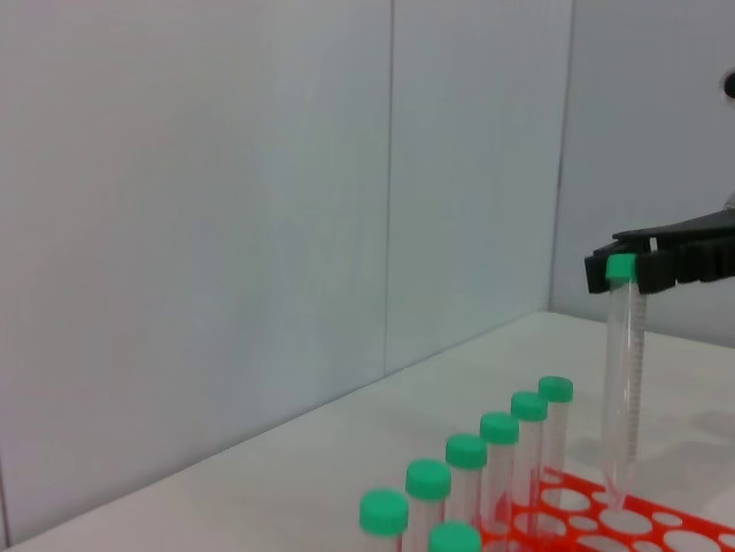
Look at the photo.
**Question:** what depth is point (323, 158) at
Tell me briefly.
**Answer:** In camera coordinates, point (323, 158) has a depth of 62.9 centimeters.

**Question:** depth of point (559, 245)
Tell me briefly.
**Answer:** Seen from the camera, point (559, 245) lies at a depth of 99.8 centimeters.

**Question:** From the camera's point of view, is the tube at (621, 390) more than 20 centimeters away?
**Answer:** Yep.

